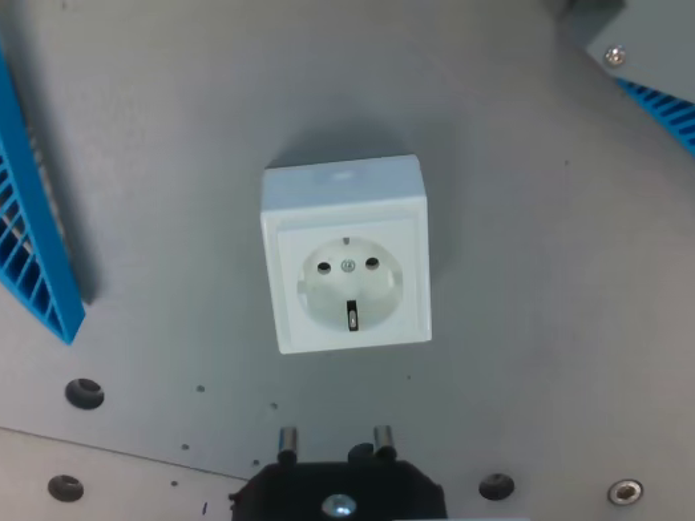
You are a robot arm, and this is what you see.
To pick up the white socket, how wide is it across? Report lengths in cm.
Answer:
5.9 cm.
